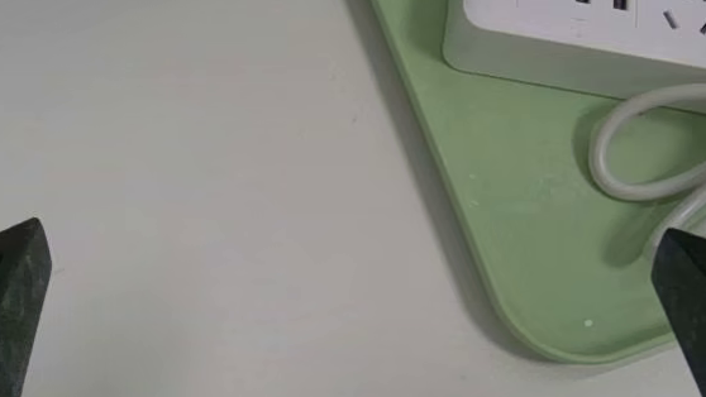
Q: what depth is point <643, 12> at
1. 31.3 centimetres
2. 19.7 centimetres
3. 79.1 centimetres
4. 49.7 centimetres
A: 1. 31.3 centimetres
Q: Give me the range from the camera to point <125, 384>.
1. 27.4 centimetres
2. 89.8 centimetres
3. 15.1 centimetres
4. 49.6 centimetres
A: 1. 27.4 centimetres
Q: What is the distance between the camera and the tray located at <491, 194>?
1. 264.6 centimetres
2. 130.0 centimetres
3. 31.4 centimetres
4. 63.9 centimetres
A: 3. 31.4 centimetres
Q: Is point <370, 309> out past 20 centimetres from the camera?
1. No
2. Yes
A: 2. Yes
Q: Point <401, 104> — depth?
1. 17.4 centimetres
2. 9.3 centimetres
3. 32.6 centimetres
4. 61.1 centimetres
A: 3. 32.6 centimetres
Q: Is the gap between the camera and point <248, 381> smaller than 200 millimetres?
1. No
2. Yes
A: 1. No
